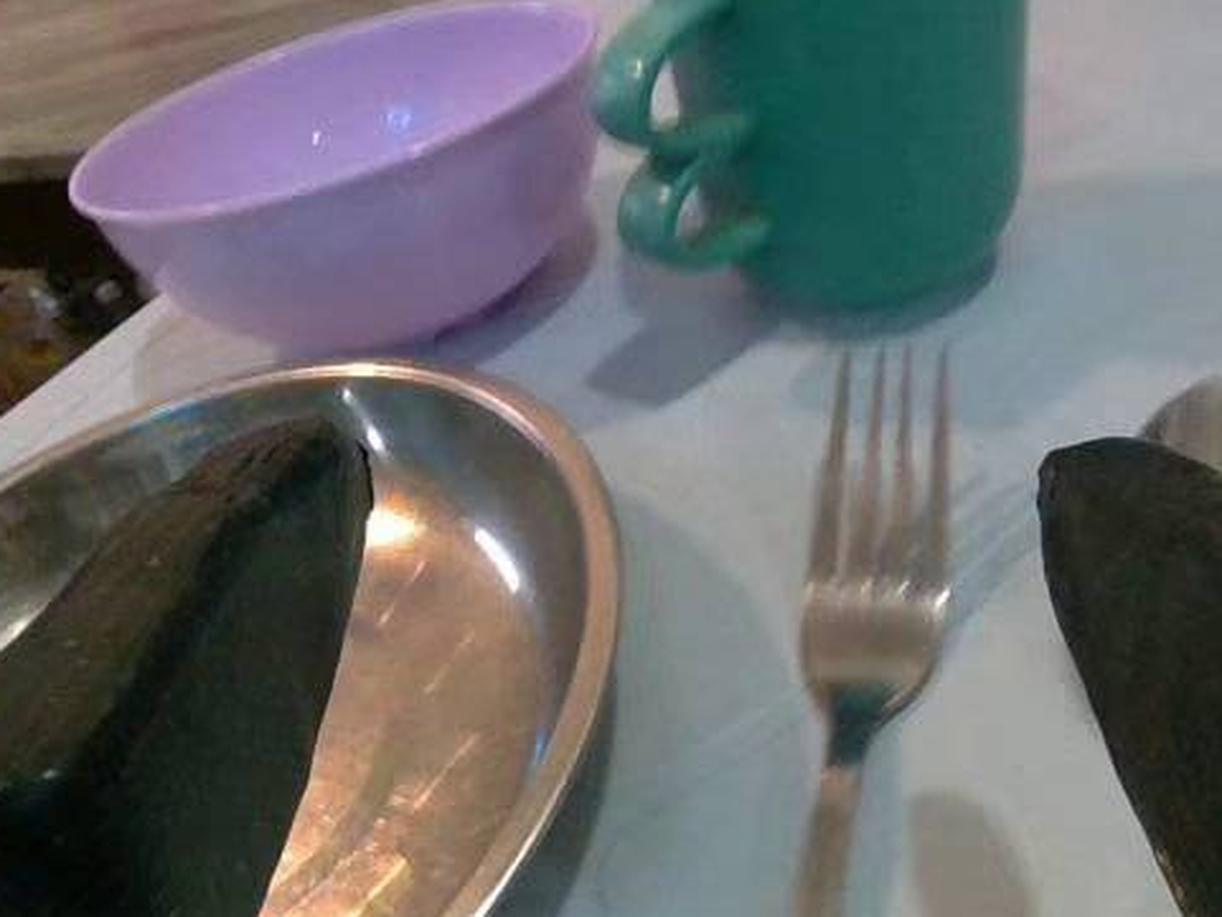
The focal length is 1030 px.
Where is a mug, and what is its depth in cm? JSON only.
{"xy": [837, 13], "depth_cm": 17.8}
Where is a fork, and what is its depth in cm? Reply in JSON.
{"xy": [875, 580], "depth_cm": 17.2}
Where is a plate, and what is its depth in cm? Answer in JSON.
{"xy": [468, 692], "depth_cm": 16.9}
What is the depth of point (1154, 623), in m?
0.078
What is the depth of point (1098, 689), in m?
0.089
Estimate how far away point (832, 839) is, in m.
0.142
